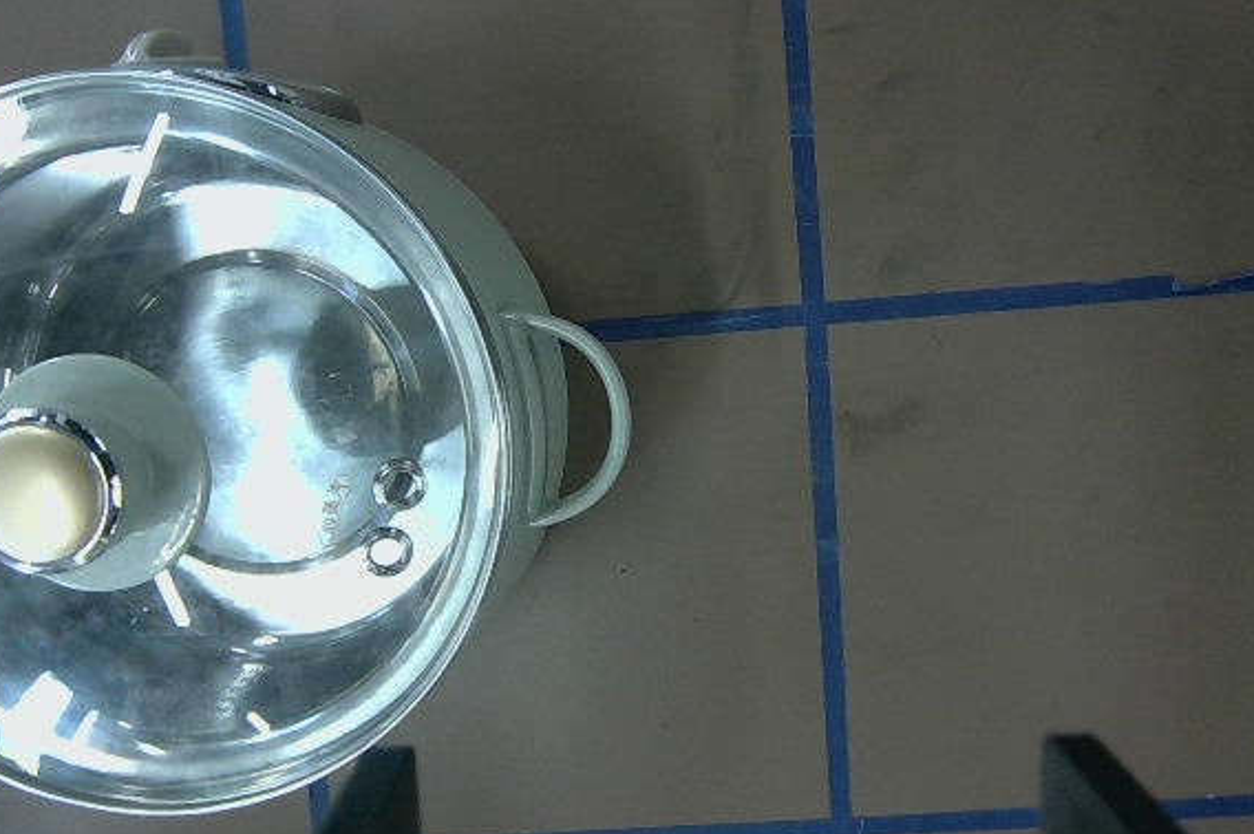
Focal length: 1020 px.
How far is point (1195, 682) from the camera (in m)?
0.455
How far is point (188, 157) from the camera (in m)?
0.346
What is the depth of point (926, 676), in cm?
46.0
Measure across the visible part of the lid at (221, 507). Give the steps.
Actual size ~ 23.6 cm
Edge pixels: (221, 87), (221, 806)
Size in the image = 806 - 87 = 719 px
